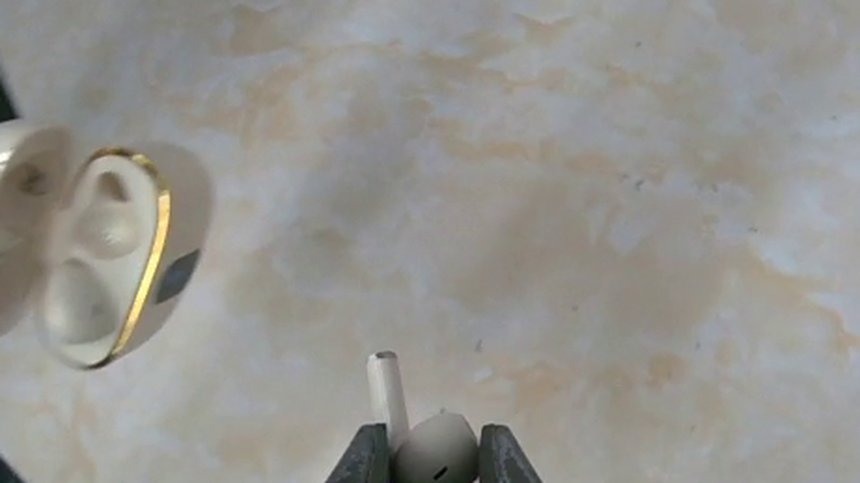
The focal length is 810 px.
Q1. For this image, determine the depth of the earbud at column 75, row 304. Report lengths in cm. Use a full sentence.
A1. In camera coordinates, the earbud at column 75, row 304 has a depth of 17.3 cm.

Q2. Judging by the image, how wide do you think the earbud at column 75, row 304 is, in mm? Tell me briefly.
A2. The earbud at column 75, row 304 is roughly 15 mm across.

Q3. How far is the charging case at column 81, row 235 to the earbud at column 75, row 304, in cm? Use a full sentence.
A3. Measured point to point, the charging case at column 81, row 235 and the earbud at column 75, row 304 are 1.5 cm apart.

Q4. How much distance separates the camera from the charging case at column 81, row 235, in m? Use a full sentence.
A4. Measured from the camera, the charging case at column 81, row 235 is 0.171 m away.

